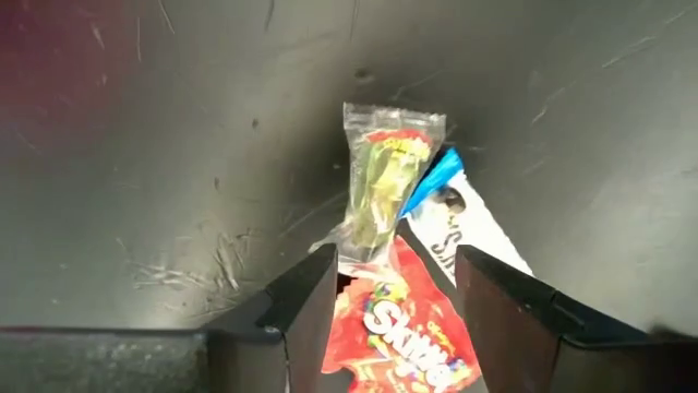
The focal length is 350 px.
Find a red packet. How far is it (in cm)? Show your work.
Pixel: (398, 342)
Edges: (349, 368), (448, 300)
Size in pixels = √((448 − 349)² + (368 − 300)²) = 120 px
Actual size ≈ 5.0 cm
Distance = focal length × actual size ÷ size in pixels = 350 × 5.0 ÷ 120 = 14.6 cm
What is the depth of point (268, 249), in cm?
14.9
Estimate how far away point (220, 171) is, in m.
0.14
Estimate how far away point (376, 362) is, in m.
0.14
